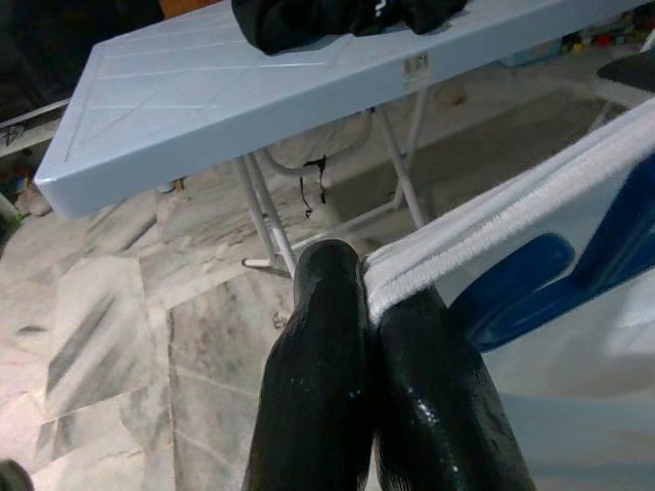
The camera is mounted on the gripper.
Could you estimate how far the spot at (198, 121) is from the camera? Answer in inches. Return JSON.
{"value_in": 16.5}
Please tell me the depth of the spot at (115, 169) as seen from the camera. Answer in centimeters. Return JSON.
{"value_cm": 39.8}
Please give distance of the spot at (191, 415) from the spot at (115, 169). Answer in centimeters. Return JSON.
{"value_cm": 81.8}
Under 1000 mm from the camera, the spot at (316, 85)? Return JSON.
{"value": true}
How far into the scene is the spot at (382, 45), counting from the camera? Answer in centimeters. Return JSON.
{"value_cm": 48.3}
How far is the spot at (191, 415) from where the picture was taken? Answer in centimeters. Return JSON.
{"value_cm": 103.0}
